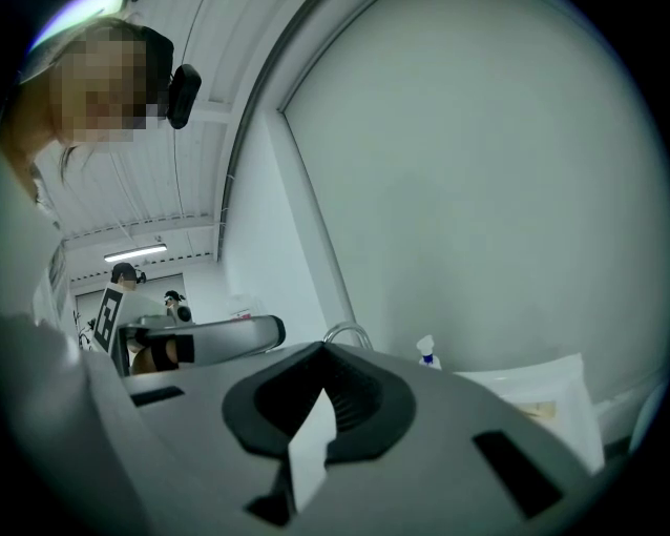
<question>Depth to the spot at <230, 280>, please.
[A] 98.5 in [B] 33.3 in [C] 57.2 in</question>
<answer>A</answer>
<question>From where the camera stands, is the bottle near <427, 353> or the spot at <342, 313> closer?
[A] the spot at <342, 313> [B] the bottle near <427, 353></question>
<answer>B</answer>
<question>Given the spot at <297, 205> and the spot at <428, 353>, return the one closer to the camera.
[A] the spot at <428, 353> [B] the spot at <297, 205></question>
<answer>A</answer>
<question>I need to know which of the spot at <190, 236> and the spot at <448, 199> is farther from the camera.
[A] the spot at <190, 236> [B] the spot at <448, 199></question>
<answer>A</answer>
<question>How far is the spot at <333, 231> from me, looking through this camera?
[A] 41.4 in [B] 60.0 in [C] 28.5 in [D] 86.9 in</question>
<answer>C</answer>
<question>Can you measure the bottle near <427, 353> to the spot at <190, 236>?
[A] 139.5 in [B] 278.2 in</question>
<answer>A</answer>
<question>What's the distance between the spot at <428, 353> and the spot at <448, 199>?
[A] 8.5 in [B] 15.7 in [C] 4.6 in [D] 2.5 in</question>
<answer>B</answer>
